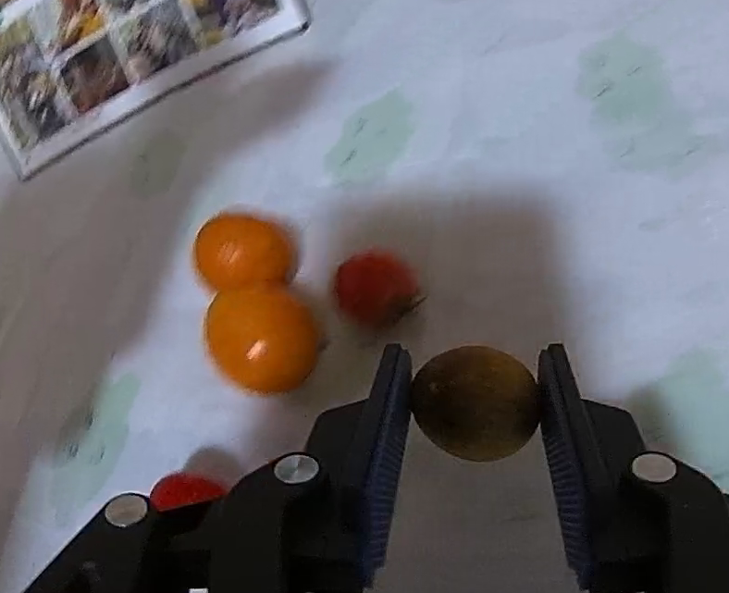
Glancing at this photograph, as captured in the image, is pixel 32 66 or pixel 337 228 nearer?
pixel 337 228

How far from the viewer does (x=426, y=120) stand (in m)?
0.258

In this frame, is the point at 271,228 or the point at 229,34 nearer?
the point at 271,228

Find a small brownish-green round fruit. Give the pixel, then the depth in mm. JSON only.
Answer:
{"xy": [475, 402], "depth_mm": 109}

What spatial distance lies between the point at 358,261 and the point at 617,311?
0.278 feet

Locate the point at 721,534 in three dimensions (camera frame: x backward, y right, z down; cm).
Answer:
(-5.9, 4.4, 3.3)

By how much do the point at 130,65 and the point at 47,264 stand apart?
178 millimetres

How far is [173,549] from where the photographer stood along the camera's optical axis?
0.248 ft

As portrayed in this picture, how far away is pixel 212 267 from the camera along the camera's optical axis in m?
0.204

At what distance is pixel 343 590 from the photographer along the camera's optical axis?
0.074 m

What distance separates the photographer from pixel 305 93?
0.323 m

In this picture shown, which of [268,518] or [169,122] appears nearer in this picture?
[268,518]

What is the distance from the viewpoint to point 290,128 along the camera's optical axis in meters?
0.304

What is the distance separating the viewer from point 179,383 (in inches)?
8.43

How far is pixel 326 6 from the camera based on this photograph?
40.7 centimetres

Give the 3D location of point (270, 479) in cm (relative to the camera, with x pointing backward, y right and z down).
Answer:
(-8.2, -1.5, 2.7)

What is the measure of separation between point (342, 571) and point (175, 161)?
1.012ft

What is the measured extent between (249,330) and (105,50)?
1.117 ft
